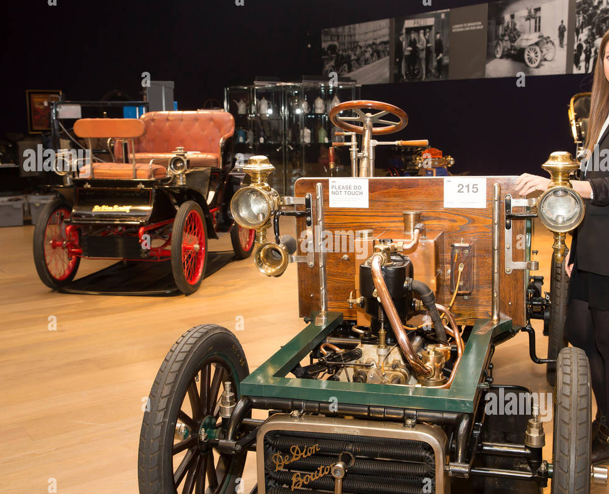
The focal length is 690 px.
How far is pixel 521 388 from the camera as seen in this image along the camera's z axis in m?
2.91

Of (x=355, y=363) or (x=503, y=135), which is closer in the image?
(x=355, y=363)

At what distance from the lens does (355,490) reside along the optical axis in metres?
1.78

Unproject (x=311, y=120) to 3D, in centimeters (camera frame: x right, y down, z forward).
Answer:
(10, -179, 991)

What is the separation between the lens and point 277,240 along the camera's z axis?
8.03 feet

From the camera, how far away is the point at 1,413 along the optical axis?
313cm

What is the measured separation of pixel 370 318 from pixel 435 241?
0.36 metres

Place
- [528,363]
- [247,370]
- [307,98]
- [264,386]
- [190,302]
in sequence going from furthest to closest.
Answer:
[307,98]
[190,302]
[528,363]
[247,370]
[264,386]

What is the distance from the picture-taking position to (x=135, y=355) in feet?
12.7

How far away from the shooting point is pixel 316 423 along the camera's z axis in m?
1.77

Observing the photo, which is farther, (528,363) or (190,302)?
(190,302)

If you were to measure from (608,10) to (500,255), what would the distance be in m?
7.89

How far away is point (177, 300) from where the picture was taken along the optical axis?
5215 mm

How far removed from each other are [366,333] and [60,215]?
156 inches

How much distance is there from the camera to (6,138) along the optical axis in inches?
425

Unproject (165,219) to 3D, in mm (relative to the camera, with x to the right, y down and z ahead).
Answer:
(-1122, -221, 5682)

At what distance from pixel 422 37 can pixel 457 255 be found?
9804mm

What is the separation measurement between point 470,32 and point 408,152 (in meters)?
2.15

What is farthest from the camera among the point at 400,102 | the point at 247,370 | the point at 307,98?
the point at 400,102

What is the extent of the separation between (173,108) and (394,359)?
24.9 ft

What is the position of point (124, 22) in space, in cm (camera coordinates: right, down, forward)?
(-280, -350, 1107)

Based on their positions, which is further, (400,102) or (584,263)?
(400,102)

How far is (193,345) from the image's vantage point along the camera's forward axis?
6.47 feet
